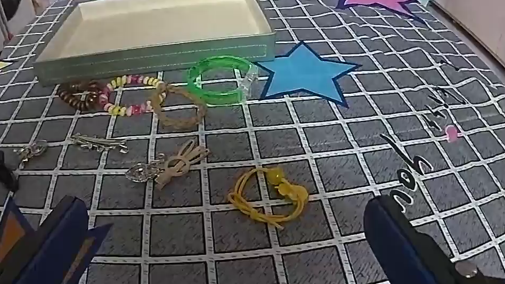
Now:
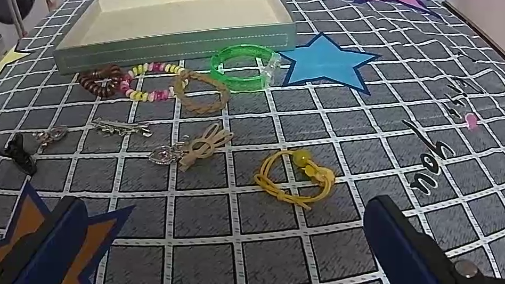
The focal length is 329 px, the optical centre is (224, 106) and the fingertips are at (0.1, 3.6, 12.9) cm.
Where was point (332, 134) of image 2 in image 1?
[307, 149]
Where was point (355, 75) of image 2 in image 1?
[334, 87]
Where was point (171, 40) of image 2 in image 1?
[150, 52]
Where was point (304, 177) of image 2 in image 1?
[278, 195]
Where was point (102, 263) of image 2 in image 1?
[82, 280]
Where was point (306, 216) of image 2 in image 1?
[279, 235]
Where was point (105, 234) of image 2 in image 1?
[85, 251]
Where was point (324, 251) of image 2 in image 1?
[296, 270]
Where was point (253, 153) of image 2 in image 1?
[228, 171]
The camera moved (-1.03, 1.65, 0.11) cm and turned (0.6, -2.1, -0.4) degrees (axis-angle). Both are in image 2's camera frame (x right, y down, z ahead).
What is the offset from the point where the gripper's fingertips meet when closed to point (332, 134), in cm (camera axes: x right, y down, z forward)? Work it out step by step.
Same point in image 1: (307, 149)
Lens distortion: small
Without the rotation = (307, 149) rotated by (-0.6, 2.1, 0.4) degrees = (320, 154)
Shift in y = 154 - 134 = 20 px
Pixels from centre = 154 - 106 = 48 px
Depth = (focal length * move down - pixels from centre * move ahead) / shift = (329 * 1.65 - 48 * 0.11) / 20 = (542.85 - 5.28) / 20 = 537.57 / 20 = 26.9 cm
Right of the camera ≈ 9.2 cm
Down from the camera ≈ 2.4 cm
From the fingertips = (right, down, depth) - fingertips = (9.2, 2.4, 26.9) - (0.1, 3.6, 12.9) = (9.1, -1.2, 14.0) cm
Between the fingers? no
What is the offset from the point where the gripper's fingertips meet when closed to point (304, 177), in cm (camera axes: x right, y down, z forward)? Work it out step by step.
Same point in image 1: (278, 195)
Lens distortion: small
Without the rotation = (278, 195) rotated by (-0.6, 2.1, 0.4) degrees = (290, 200)
Shift in y = 200 - 177 = 23 px
Pixels from centre = 200 - 106 = 94 px
Depth = (focal length * move down - pixels from centre * move ahead) / shift = (329 * 1.65 - 94 * 0.11) / 23 = (542.85 - 10.34) / 23 = 532.51 / 23 = 23.2 cm
Right of the camera ≈ 5.9 cm
Down from the camera ≈ 5.2 cm
From the fingertips = (right, down, depth) - fingertips = (5.9, 5.2, 23.2) - (0.1, 3.6, 12.9) = (5.8, 1.6, 10.3) cm
Between the fingers? no
